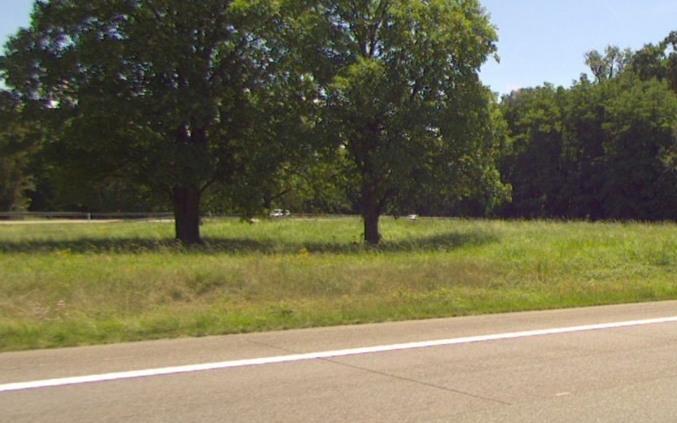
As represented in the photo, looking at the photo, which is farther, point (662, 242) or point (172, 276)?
point (662, 242)

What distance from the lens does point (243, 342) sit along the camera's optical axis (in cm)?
1135

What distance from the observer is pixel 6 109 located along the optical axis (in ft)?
128

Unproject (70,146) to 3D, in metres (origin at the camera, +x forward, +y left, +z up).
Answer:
(40.63, 12.14, 2.90)

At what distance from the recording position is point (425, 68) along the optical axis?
33.1 m

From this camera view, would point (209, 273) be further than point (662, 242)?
No

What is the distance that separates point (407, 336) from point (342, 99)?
59.9 feet

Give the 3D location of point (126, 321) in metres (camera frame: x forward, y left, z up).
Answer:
(12.71, 3.05, -1.58)

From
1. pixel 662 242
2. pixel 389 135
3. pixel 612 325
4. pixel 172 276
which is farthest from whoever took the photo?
pixel 389 135

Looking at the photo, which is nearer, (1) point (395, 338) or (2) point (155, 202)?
(1) point (395, 338)

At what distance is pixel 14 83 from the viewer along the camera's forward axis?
38546 mm

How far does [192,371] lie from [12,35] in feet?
98.3

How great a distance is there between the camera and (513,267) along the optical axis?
72.9 ft

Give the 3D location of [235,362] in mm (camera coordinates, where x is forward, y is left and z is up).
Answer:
(9658, 1146, -1677)

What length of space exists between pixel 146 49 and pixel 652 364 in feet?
90.7

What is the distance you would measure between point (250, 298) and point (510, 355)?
8377 millimetres

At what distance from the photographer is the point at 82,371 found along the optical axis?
9.37 metres

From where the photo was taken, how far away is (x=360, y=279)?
757 inches

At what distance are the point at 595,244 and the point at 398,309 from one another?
53.1 feet

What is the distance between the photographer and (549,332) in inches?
462

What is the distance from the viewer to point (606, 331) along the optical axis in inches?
462

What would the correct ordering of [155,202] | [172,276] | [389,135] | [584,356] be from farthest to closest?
1. [155,202]
2. [389,135]
3. [172,276]
4. [584,356]

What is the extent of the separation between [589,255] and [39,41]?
934 inches
